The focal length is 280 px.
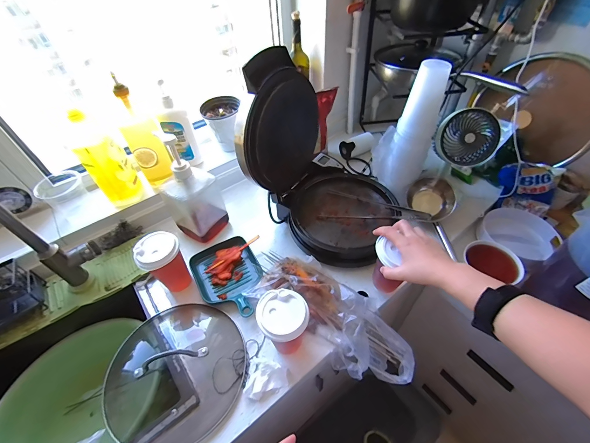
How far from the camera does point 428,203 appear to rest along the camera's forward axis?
2.933 ft

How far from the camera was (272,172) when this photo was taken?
695 millimetres

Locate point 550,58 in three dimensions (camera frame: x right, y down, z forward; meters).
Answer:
(0.722, -0.459, 0.767)

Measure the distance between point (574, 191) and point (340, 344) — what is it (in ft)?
2.704

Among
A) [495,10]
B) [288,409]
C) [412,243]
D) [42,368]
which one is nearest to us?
[412,243]

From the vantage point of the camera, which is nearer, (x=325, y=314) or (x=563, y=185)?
(x=325, y=314)

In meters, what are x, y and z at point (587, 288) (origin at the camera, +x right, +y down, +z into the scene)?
(0.538, 0.122, 0.502)

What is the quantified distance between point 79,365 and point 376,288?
0.790m

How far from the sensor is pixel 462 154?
0.675 metres

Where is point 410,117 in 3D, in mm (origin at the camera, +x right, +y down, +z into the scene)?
(269, -240, 639)

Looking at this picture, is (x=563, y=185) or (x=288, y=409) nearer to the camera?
(x=563, y=185)

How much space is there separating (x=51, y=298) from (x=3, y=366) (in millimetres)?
158

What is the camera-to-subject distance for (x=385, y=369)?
581mm

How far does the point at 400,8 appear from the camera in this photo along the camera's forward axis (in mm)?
713

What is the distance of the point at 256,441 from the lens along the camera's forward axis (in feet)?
3.462

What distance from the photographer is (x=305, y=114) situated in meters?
0.728

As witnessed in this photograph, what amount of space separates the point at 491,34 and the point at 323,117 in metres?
0.504

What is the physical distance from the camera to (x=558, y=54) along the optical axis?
2.474ft

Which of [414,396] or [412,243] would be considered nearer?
[412,243]

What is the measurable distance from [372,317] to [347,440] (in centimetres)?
84.8

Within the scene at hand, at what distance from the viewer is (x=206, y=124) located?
81.2 centimetres

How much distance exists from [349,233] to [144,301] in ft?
1.696

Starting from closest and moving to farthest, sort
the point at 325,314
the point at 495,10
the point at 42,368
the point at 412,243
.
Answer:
the point at 412,243 → the point at 325,314 → the point at 42,368 → the point at 495,10
